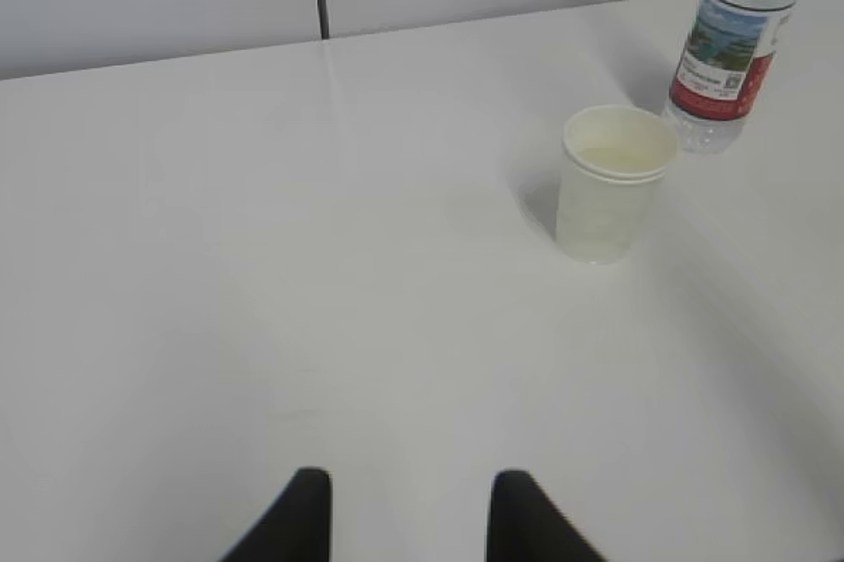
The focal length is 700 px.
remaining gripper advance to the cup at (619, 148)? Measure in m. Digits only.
0.365

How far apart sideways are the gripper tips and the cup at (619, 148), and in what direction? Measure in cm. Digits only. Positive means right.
13.6

